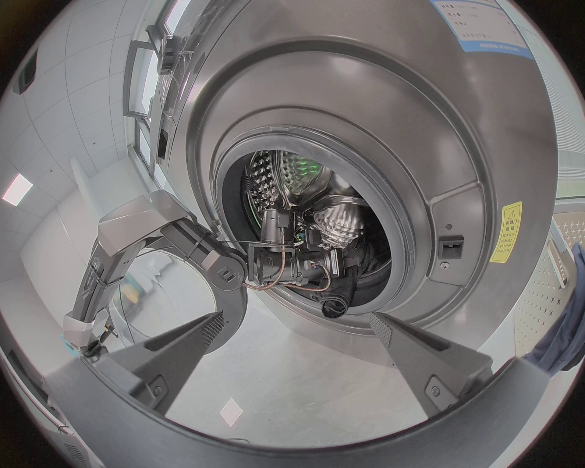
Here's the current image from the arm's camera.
**How big is the depth gap between the spot at pixel (x=148, y=201) and the spot at pixel (x=419, y=234)? Use inches. Answer in a sentence.**
That's about 2.5 inches.

**Distance of the spot at pixel (x=409, y=151) from the lens? Use inches. Tell me briefly.**
3.3 inches.

**need distance the spot at pixel (x=148, y=201) to the spot at pixel (x=255, y=331)
Use inches. Tell me briefly.**
Just about 28.5 inches.

